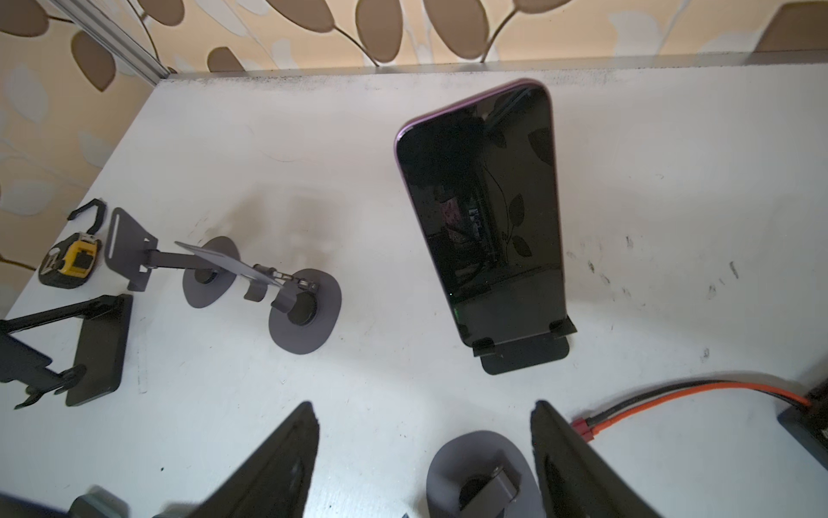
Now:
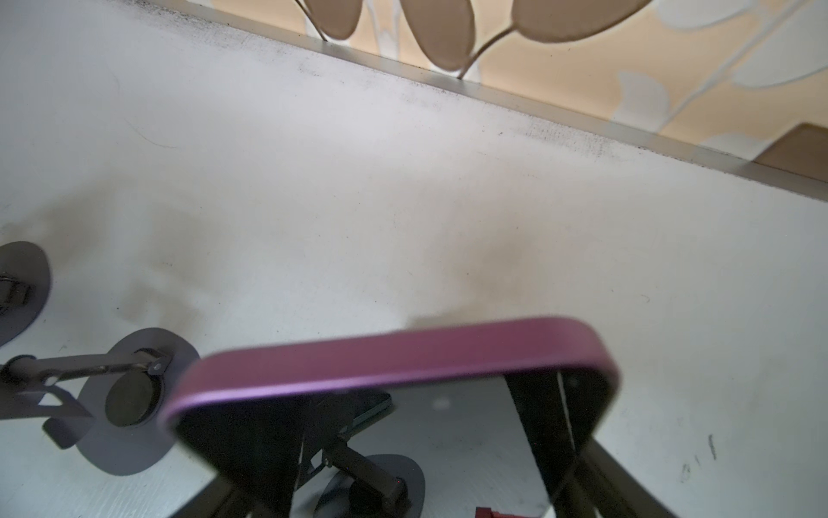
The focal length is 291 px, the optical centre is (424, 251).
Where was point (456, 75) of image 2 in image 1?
[479, 60]
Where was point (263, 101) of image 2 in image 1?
[345, 116]
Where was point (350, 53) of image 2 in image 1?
[397, 69]
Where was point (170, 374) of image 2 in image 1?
[320, 293]
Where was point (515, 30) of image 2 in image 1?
[518, 10]
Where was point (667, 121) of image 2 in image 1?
[662, 41]
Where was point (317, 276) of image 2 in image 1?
[402, 216]
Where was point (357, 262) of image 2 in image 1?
hidden
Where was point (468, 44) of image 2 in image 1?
[484, 34]
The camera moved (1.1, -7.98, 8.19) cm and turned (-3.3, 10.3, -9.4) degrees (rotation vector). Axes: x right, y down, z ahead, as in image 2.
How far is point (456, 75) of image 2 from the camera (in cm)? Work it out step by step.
Match in image 1: (479, 60)
Lens distortion: small, but non-square pixels can throw off triangulation
Depth ≈ 30.1 cm
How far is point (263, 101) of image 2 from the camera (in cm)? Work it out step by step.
Match in image 1: (345, 116)
Lens distortion: small, but non-square pixels can throw off triangulation
Depth ≈ 28.1 cm
